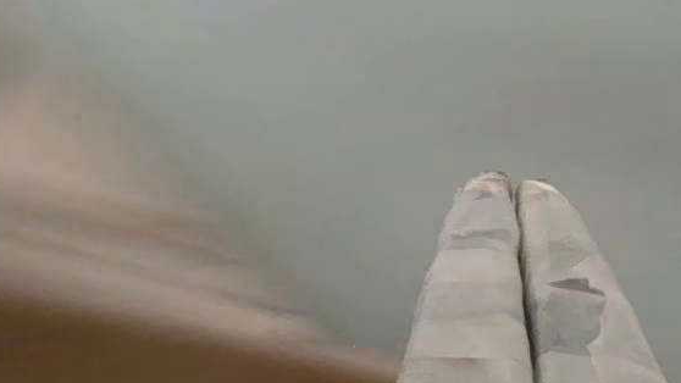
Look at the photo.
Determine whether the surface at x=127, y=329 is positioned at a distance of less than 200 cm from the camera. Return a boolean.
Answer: True
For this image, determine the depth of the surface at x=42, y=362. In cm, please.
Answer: 97.8 cm
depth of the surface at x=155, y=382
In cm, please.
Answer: 93.9 cm
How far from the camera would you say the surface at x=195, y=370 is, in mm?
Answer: 938 mm
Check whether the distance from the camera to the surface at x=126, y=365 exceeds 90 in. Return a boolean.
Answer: False
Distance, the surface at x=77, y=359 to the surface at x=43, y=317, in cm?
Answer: 6.8 cm
